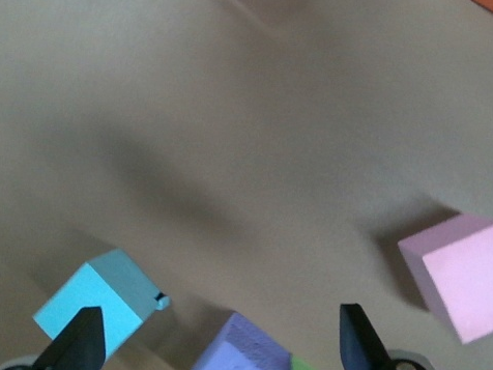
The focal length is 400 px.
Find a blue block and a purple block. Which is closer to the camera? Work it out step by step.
Blue block: at (109, 282), depth: about 29.1 cm
Purple block: at (472, 277), depth: about 26.4 cm
Depths: 26.4 < 29.1
Closer: purple block
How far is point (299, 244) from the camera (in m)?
0.34
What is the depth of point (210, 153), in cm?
34.6
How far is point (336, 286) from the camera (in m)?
0.33
